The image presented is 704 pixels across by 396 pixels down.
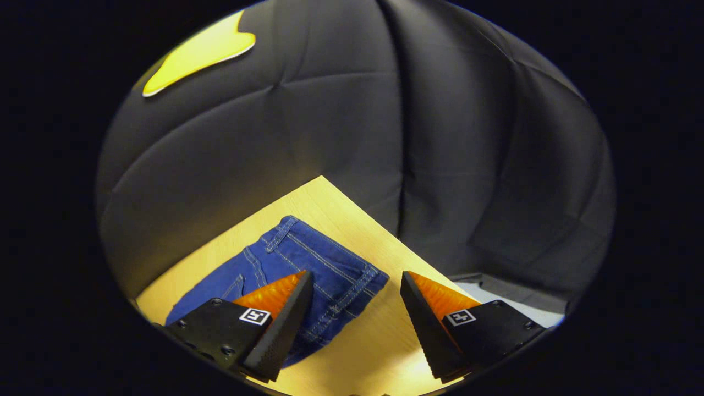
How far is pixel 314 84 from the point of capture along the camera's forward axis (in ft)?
0.643

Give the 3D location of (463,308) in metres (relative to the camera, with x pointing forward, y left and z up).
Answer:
(0.069, -0.065, -0.071)

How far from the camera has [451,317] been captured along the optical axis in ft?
0.197

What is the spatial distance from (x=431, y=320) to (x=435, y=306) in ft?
0.045

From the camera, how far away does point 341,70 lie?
0.201 m

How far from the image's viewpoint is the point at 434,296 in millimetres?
90

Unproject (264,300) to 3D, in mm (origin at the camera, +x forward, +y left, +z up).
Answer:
(84, 56, -70)

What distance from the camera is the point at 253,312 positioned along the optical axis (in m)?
0.063

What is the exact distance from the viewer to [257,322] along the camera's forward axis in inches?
2.18

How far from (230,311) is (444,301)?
12.3cm

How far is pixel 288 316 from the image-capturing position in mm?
74

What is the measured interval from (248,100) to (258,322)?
0.246 m

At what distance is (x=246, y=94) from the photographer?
148mm

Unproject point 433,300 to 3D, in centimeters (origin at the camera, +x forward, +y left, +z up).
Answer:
(8.6, -5.0, -7.0)

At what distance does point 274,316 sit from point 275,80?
10.72 inches

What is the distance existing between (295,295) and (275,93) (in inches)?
9.90

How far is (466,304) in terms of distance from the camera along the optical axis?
0.074 metres

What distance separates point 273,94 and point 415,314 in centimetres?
29.6
